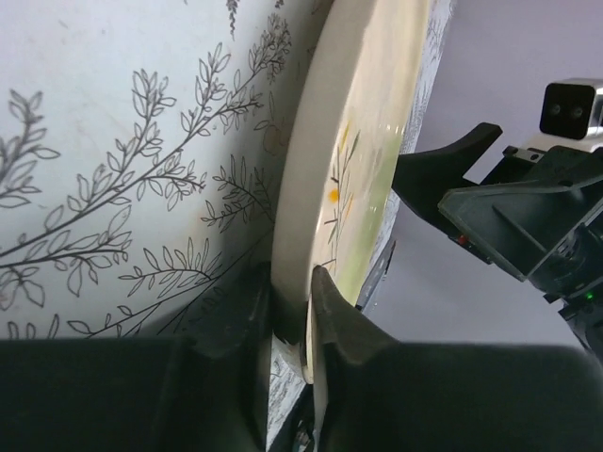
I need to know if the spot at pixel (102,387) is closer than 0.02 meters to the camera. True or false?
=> false
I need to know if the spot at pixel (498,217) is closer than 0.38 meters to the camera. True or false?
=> true
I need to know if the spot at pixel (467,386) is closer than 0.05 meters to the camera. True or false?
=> true
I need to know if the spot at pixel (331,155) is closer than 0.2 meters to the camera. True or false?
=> true
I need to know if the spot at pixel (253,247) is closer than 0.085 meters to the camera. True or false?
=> false
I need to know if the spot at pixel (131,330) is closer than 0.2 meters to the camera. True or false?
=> true
